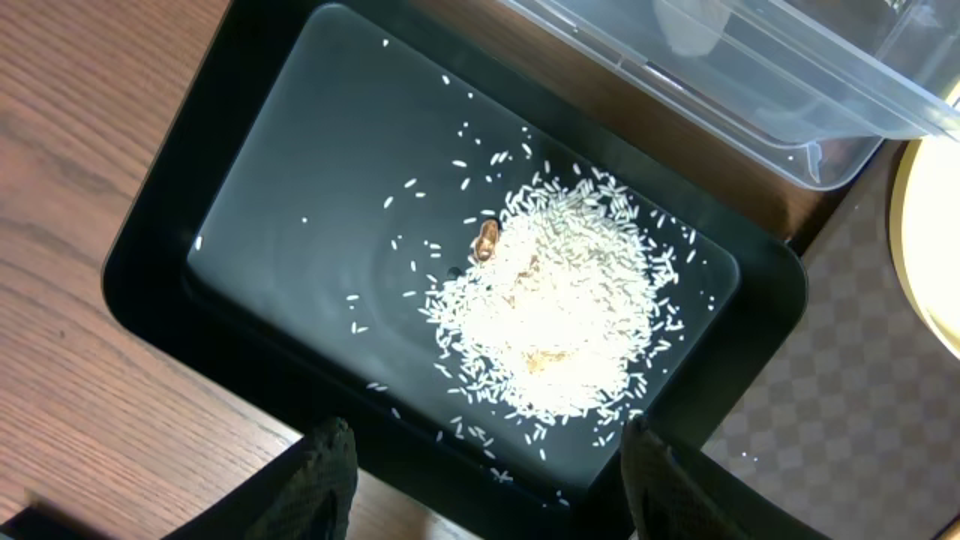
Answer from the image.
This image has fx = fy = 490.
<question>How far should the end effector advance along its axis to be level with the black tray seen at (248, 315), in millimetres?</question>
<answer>About 150 mm.</answer>
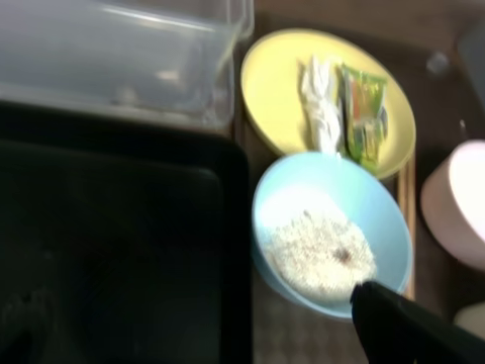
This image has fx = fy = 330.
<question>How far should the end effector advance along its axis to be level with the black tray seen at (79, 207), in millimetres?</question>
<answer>About 141 mm.</answer>
